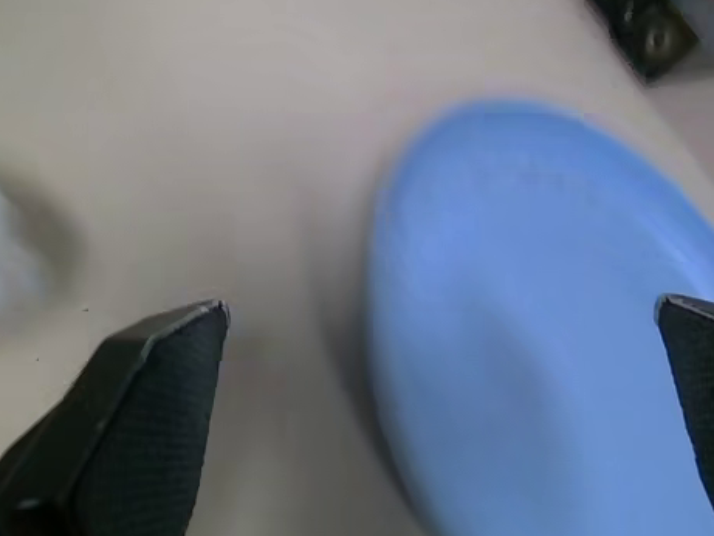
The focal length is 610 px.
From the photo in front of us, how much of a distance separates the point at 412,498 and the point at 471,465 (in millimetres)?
21

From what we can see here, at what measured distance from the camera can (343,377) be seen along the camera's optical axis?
15.0 centimetres

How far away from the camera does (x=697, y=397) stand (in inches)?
3.37

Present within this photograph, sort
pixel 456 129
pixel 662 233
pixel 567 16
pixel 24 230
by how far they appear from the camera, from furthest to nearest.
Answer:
pixel 567 16, pixel 662 233, pixel 456 129, pixel 24 230

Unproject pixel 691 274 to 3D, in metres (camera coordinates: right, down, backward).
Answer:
(0.147, 0.003, -0.262)

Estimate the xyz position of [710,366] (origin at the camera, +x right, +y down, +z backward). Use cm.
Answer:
(4.9, 1.4, -8.3)

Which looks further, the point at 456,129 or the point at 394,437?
the point at 456,129

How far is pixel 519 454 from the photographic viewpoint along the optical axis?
16.7cm

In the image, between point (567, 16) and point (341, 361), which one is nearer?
point (341, 361)

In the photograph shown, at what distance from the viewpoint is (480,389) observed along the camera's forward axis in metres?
0.172

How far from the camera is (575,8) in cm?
40.1

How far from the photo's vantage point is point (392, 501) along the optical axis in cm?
13.9

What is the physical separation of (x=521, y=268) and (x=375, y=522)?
109 millimetres

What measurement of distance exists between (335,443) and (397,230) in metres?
0.070

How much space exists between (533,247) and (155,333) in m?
0.170

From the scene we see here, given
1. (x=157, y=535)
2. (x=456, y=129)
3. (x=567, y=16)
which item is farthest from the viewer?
(x=567, y=16)

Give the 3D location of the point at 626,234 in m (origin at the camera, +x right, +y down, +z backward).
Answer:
(0.116, -0.014, -0.260)

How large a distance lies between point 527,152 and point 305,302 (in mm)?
130

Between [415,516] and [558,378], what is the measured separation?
0.249ft

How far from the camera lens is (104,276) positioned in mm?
134

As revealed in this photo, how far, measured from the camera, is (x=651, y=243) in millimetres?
263

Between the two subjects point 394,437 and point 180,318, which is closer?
point 180,318

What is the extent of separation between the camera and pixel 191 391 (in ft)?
0.277
